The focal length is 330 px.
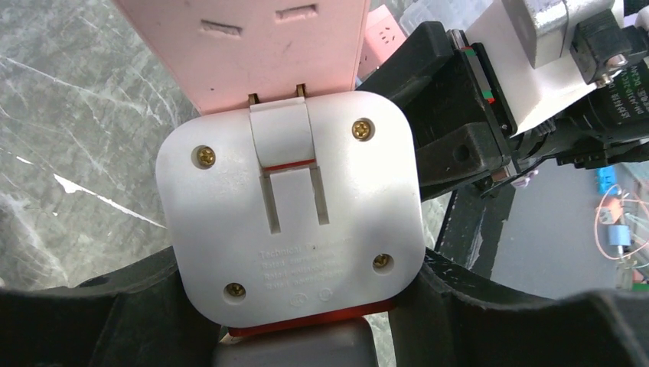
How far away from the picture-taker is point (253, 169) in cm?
8.0

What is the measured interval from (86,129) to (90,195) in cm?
6.1

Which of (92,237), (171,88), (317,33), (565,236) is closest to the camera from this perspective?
(317,33)

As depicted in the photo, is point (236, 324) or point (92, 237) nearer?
point (236, 324)

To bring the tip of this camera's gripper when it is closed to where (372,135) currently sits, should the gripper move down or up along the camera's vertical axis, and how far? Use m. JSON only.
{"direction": "up", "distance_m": 0.030}

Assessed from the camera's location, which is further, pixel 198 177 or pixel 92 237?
pixel 92 237

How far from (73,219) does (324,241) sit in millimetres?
303

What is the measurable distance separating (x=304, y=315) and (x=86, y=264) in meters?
0.291

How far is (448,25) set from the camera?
0.553 m

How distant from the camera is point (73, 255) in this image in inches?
11.25

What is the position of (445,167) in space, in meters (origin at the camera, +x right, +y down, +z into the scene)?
(0.057, -0.009, 0.154)

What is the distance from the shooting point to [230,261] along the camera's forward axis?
3.24 inches

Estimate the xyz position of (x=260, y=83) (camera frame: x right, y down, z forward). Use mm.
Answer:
(-15, -25, 80)

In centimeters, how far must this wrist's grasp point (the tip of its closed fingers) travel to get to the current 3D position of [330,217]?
6.7

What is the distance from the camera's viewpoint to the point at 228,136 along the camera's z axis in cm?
7.9

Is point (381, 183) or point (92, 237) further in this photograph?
point (92, 237)

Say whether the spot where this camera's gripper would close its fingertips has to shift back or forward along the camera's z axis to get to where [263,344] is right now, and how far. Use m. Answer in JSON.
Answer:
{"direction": "back", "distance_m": 0.060}

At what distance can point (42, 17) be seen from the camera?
0.974 feet

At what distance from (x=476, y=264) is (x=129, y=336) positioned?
532 mm

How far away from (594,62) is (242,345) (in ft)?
0.488

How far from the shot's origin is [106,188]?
0.995 ft

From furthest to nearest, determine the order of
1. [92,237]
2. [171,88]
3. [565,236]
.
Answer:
[565,236], [171,88], [92,237]

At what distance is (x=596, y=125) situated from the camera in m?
0.176

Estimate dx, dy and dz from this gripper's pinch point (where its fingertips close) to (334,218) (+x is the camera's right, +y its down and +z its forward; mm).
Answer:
(9, -9, -66)

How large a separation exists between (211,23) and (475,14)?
2.174 ft

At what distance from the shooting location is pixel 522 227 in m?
0.576

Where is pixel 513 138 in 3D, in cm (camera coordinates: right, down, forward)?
(10.1, -2.5, 17.5)
